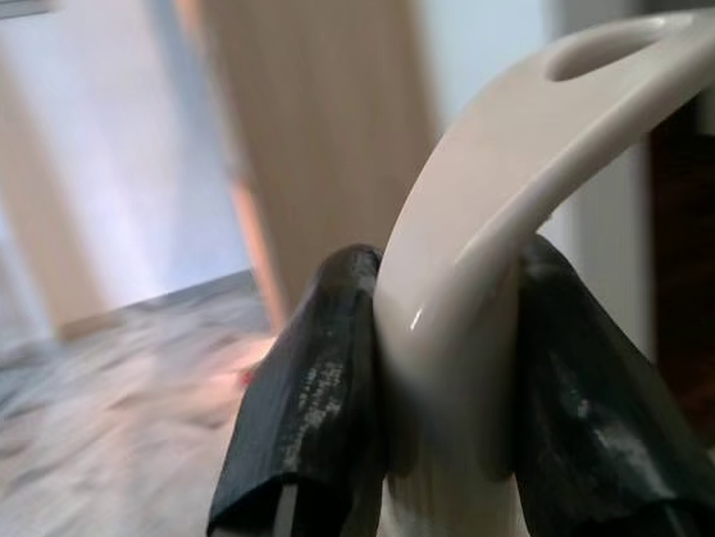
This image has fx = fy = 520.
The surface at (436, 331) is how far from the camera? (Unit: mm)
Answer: 60
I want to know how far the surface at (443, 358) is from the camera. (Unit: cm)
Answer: 6.1
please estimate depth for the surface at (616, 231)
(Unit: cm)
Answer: 85.0
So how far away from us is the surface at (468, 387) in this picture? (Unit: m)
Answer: 0.063
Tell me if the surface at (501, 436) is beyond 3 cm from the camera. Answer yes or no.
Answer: Yes
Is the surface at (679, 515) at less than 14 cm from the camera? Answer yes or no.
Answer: Yes
